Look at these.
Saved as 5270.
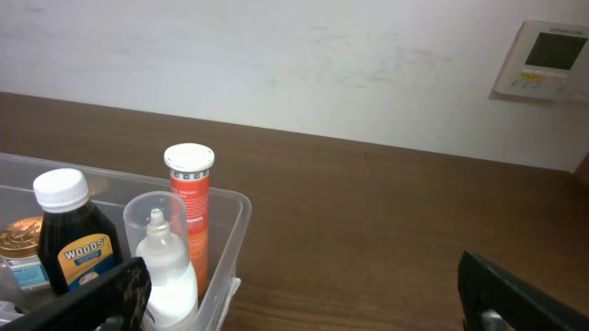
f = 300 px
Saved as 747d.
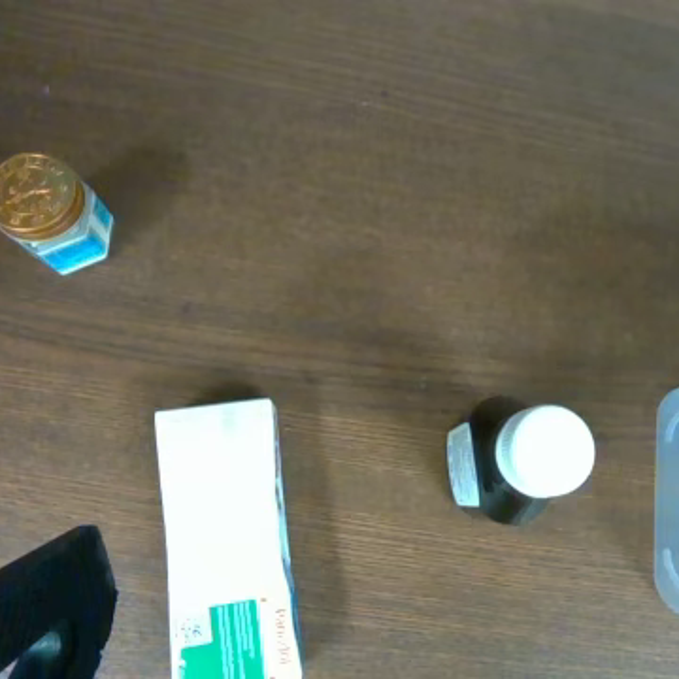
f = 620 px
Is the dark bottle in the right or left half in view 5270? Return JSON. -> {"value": "left"}
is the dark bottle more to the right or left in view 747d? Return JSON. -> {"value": "right"}
